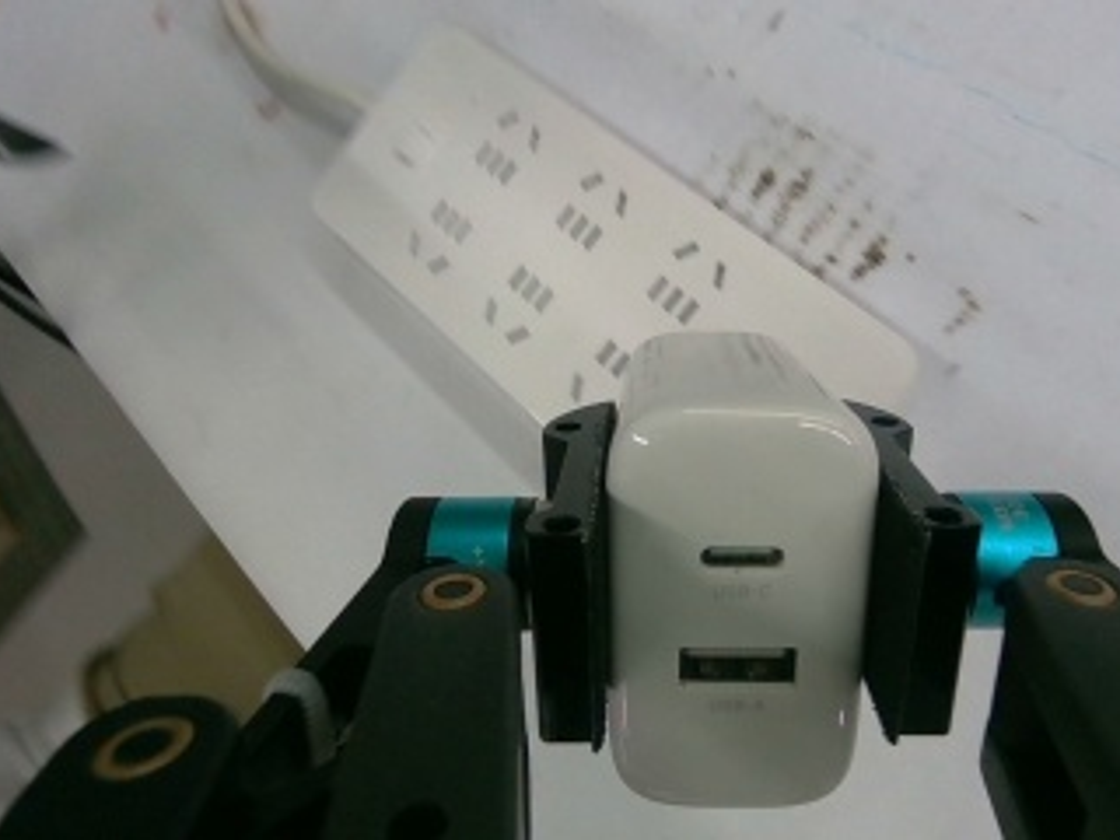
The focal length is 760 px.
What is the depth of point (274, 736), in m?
0.06
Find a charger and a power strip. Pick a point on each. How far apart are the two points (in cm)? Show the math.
Charger: pixel (740, 456), depth ~ 8.0 cm
Power strip: pixel (512, 225), depth ~ 25.5 cm
Difference in the image plane ~ 8.7 cm
Depth difference = 25.5 - 8.0 = 17.5 cm
Distance = sqrt(difference in the image plane**2 + depth difference**2) = sqrt(8.7**2 + 17.5**2) = 19.5 cm
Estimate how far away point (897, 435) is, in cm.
10.6
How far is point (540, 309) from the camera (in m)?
0.25
